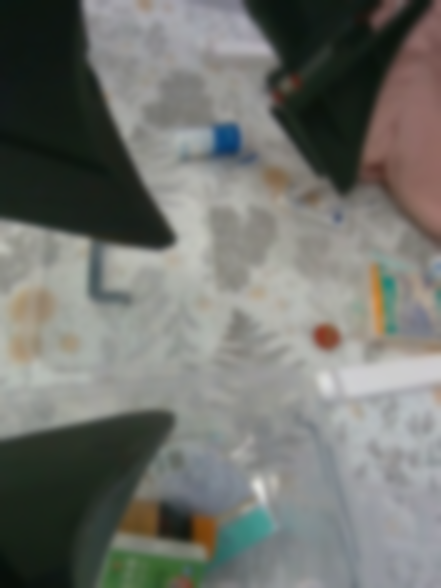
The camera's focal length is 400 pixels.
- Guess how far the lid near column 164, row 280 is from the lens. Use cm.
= 40.7
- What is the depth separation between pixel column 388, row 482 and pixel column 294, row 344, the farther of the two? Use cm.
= 5.8
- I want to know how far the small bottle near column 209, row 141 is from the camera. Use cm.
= 48.8
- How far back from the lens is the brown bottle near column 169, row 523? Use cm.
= 25.2
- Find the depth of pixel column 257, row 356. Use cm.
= 37.9
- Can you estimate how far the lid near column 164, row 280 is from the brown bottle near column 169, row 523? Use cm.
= 22.9
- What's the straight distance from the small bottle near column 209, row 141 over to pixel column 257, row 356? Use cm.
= 26.9
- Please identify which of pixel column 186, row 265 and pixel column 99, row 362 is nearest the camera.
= pixel column 99, row 362
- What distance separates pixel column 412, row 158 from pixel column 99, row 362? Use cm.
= 42.2
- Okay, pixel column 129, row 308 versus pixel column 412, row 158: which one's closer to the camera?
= pixel column 129, row 308
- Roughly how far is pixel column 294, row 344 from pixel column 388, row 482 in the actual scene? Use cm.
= 14.8
